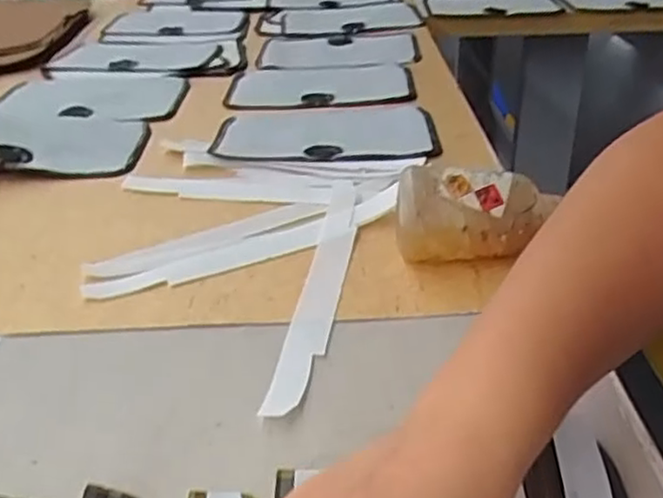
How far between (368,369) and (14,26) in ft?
3.458

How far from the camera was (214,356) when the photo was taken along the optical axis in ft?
1.362

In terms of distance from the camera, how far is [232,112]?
76.5 centimetres

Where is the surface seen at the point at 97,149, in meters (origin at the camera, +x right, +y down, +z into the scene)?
(-0.234, -0.100, 0.697)

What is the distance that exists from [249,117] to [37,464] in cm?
49.1

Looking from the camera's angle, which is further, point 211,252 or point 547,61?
point 547,61

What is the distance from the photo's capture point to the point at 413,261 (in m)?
0.488

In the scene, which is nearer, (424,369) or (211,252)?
(424,369)

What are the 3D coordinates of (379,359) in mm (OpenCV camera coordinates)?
(28, 64, 407)

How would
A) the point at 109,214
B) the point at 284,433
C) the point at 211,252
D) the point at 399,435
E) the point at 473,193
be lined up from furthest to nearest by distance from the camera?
the point at 109,214, the point at 211,252, the point at 473,193, the point at 284,433, the point at 399,435

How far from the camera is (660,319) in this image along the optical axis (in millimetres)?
314

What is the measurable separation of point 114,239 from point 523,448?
1.279 ft

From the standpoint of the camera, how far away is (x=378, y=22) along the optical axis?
104.7 centimetres

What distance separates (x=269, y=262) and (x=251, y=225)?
5.5 centimetres

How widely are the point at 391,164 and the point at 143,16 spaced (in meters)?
0.686

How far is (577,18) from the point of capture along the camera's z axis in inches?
44.11

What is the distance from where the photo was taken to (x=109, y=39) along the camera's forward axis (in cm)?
100.3

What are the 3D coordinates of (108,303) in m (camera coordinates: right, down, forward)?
(-0.150, 0.037, 0.470)

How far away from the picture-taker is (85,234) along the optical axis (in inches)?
21.90

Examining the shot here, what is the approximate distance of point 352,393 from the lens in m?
0.384

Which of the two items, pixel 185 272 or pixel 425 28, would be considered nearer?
pixel 185 272

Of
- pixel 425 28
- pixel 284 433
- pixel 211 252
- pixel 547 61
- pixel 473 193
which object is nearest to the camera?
pixel 284 433

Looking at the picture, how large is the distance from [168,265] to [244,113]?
12.40 inches
